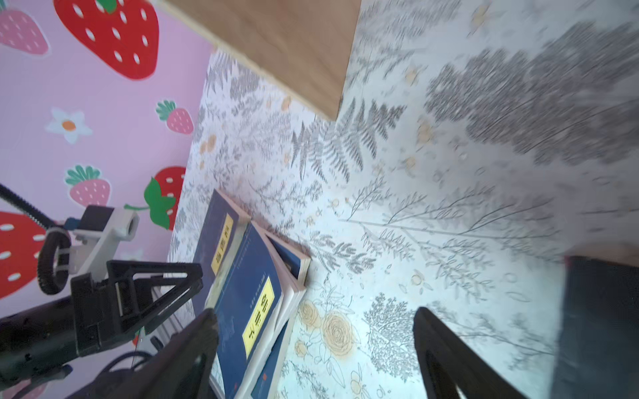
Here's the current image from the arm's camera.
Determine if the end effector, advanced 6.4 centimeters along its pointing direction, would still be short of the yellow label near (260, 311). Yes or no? Yes
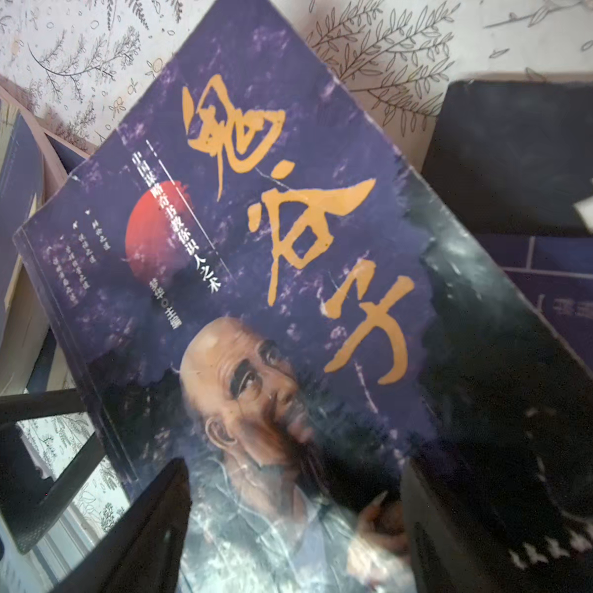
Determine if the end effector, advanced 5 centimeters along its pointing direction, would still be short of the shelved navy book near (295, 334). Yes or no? No
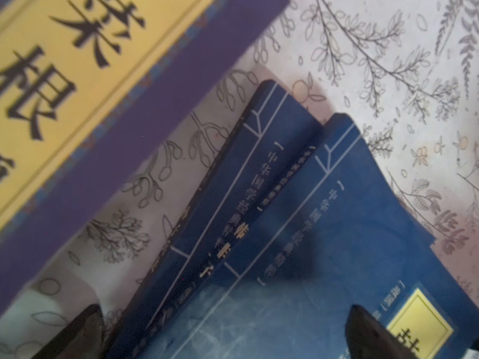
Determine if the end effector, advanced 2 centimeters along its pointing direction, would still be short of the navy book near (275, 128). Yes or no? Yes
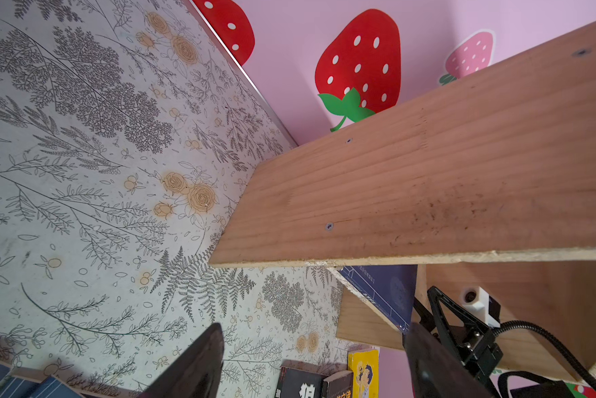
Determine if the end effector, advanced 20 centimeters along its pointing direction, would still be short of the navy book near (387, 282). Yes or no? No
